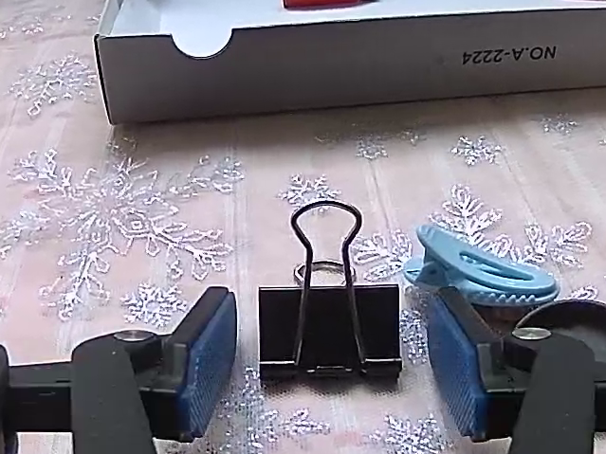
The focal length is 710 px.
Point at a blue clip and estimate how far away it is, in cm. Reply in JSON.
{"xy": [486, 278], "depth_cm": 16.8}
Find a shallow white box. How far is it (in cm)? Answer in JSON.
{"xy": [496, 25], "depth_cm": 24.7}
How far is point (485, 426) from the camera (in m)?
0.098
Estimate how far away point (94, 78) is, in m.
0.282
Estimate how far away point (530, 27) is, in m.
0.249
